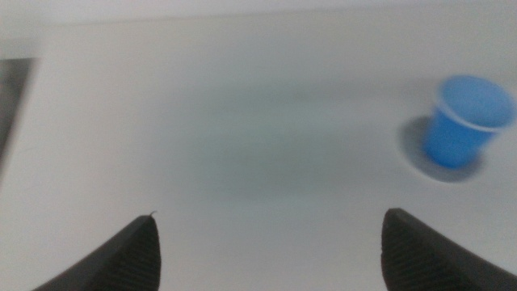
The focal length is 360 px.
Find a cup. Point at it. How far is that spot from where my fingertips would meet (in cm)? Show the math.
Where the fingertips would meet: at (273, 235), depth ≈ 11.9 cm
Cup: at (474, 109), depth ≈ 36.2 cm
Forward = object depth − fingertip depth = 36.2 − 11.9 = 24.3 cm
Right of the fingertips ≈ 20.5 cm
Down from the fingertips ≈ -6.6 cm
Total distance = √(forward² + right² + down²) = √(24.3² + 20.5² + (-6.6)²) = 32.5 cm
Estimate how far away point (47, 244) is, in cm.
33.0
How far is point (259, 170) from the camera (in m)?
0.385
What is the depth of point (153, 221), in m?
0.115
